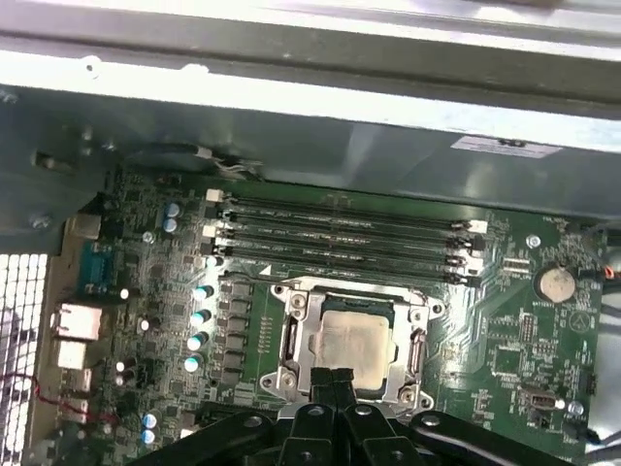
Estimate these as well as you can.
The coin battery located at (553, 283) and the case wall located at (320, 147): which is further from the camera?
1. the case wall
2. the coin battery
Answer:
2
What depth does the camera see pixel (174, 145) at?
1. 6.9 inches
2. 3.3 inches
3. 14.6 inches
4. 30.8 inches
Answer:
1
Estimate how far from the lens the cpu cover located at (291, 342) is.
1. 17.3 inches
2. 33.8 inches
3. 66.2 inches
4. 8.8 inches
Answer:
4
For this image, is the camera closer to pixel (31, 88) or not, when compared with pixel (223, 367)?
1. No
2. Yes
Answer:
2
Estimate the depth separation of pixel (324, 403) relative to pixel (109, 93).
1. 1.7 inches
2. 1.0 inches
Answer:
1
